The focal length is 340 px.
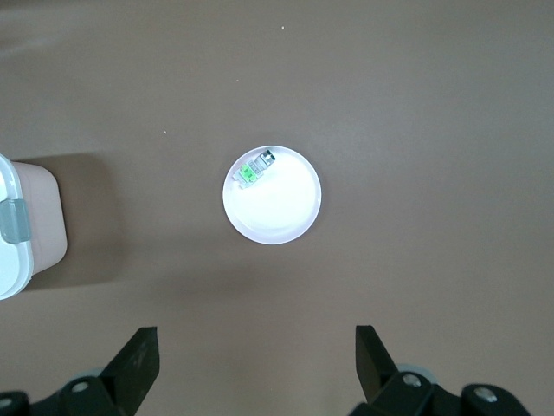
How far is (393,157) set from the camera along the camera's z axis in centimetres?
63.9

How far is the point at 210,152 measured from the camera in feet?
2.109

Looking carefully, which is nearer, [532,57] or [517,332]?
[532,57]

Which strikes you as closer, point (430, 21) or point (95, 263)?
point (430, 21)

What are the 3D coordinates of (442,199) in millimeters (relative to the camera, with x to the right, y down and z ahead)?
(316, -19, 644)

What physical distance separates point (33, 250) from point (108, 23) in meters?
0.433

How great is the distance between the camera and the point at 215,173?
64.6 cm

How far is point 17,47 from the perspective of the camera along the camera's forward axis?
0.632 meters

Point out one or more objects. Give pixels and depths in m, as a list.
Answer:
- pink plate [286, 213]: 0.644 m

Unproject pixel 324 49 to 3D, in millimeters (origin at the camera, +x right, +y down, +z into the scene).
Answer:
(84, -299, 624)

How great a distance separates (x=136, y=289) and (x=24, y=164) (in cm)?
30.2

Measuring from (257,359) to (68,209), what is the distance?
480 millimetres

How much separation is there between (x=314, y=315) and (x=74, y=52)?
68.9cm

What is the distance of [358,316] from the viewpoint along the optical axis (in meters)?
0.665

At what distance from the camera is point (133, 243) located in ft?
2.165

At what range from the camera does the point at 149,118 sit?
2.097 ft

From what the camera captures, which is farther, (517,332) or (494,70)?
(517,332)

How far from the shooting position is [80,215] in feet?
2.154
